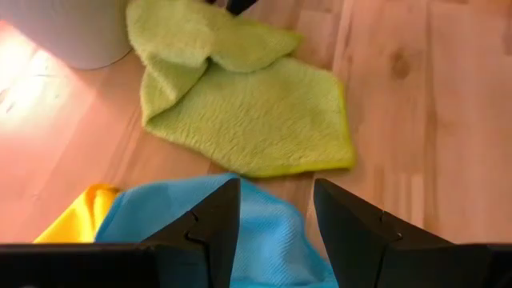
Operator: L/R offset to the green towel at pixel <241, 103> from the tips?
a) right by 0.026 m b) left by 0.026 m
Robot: b) left by 0.026 m
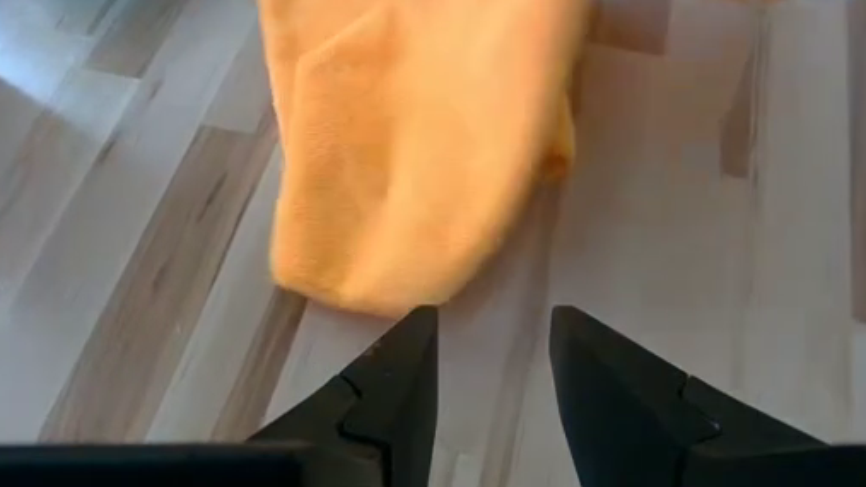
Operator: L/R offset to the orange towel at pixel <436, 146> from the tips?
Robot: left by 0.018 m
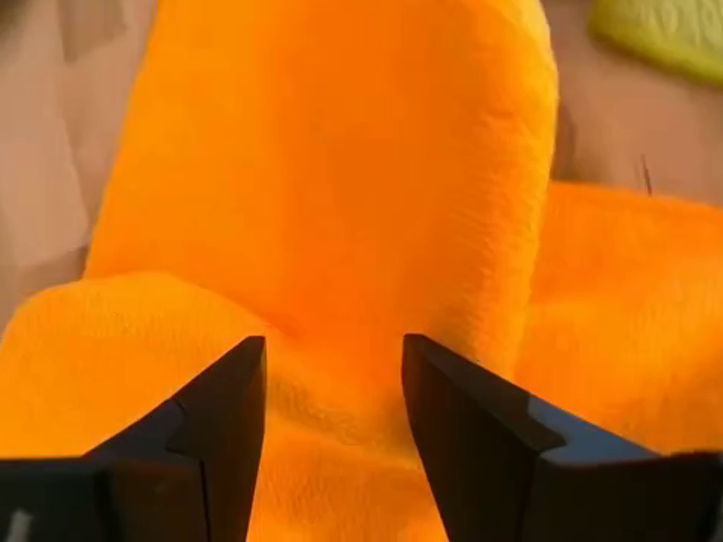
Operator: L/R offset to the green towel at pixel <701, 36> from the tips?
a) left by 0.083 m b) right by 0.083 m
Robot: b) right by 0.083 m
